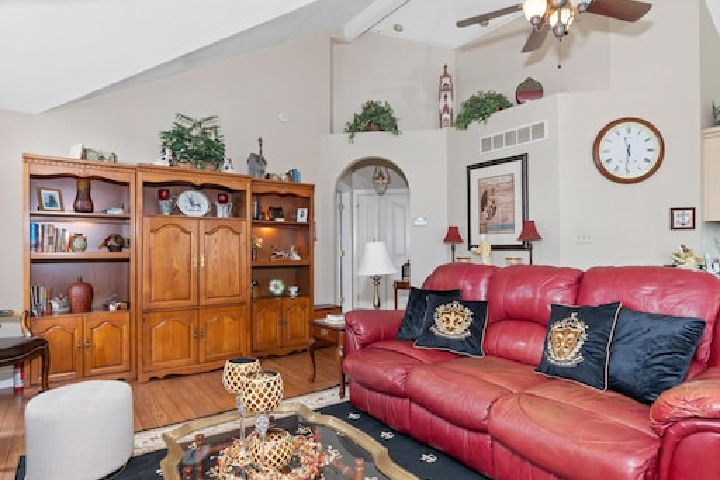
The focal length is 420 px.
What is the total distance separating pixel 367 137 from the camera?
5.49 meters

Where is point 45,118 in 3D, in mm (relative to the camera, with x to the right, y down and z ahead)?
(-2794, -1065, 3872)

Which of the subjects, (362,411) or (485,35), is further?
(485,35)

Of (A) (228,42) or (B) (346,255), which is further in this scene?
(B) (346,255)

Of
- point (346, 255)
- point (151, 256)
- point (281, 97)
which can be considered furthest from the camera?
point (346, 255)

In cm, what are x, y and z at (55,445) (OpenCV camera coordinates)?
(-145, 98, 199)

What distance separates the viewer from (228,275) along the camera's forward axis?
4.31 m

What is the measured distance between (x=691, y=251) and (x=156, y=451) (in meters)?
4.47

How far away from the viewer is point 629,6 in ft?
10.4

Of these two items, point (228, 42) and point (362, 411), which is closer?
point (362, 411)

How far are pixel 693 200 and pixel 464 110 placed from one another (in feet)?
8.29

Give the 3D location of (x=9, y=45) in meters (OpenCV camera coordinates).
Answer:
(-2.59, -1.42, 3.25)

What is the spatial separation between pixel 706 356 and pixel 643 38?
353 centimetres

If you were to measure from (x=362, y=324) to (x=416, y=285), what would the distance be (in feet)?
7.63

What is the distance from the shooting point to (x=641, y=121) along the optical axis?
13.4ft

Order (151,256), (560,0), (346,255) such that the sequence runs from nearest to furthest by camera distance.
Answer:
(560,0) < (151,256) < (346,255)

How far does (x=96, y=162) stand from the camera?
374cm

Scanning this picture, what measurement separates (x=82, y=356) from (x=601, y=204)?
5.00 meters

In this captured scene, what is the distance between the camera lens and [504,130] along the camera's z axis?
4.75m

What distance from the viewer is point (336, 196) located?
6023 millimetres

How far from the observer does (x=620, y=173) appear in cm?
413

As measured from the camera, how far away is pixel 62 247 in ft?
12.2

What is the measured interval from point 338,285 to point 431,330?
10.8ft
